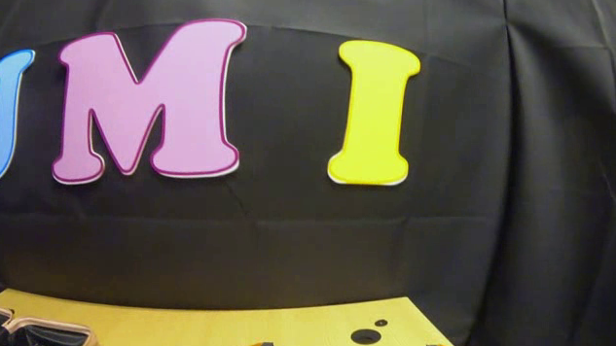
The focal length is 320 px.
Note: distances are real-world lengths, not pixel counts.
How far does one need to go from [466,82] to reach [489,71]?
3.64 inches

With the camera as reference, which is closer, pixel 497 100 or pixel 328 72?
pixel 328 72

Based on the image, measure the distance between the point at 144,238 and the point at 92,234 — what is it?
4.56 inches

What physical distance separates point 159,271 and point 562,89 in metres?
0.984

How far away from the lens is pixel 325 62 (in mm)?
522

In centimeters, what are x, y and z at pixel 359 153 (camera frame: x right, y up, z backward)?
(9.1, 4.2, -55.2)

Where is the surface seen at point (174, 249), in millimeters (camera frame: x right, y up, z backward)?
(-251, -150, -523)

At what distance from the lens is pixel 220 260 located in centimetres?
54.5

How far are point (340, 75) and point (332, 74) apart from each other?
0.014 meters

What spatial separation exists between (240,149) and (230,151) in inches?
0.72

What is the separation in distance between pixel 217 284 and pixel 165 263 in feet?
0.370

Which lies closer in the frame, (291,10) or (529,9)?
(291,10)

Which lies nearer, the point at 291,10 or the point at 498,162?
the point at 291,10

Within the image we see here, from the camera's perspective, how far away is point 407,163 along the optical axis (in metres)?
0.578

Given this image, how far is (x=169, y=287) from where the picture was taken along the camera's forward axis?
546mm

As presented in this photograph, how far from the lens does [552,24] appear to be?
1.710 ft

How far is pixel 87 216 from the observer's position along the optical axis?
1.543 feet

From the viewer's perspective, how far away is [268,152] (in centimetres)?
51.8

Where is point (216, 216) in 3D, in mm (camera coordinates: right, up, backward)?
(-161, -81, -521)

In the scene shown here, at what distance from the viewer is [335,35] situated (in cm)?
52.3

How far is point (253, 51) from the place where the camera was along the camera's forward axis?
0.491m
